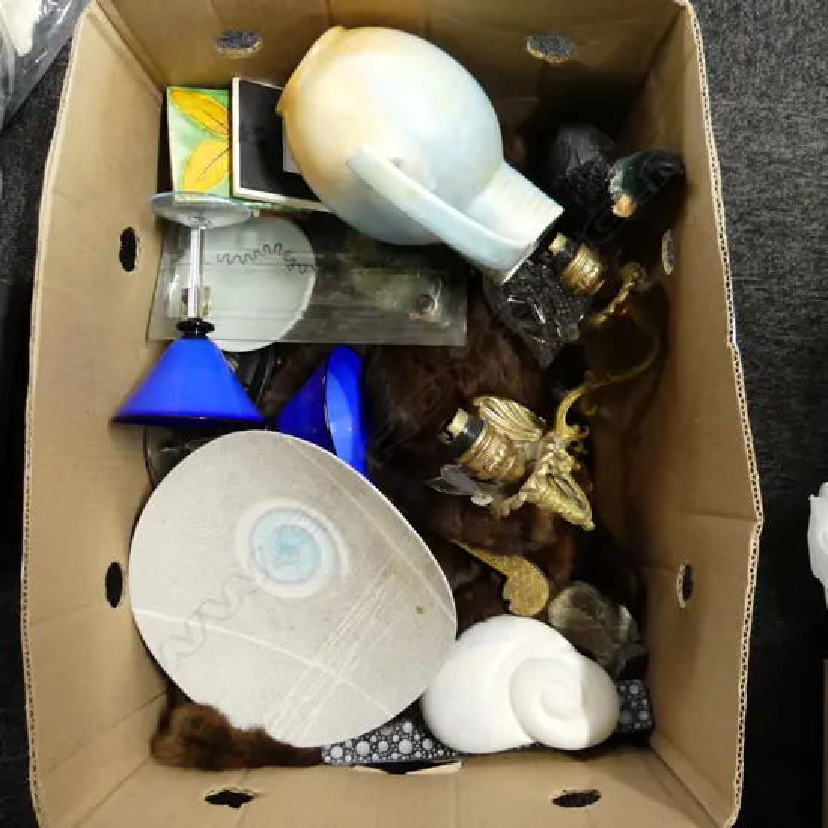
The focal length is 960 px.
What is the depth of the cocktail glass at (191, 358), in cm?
67.0
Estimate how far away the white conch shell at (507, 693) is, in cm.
65.5
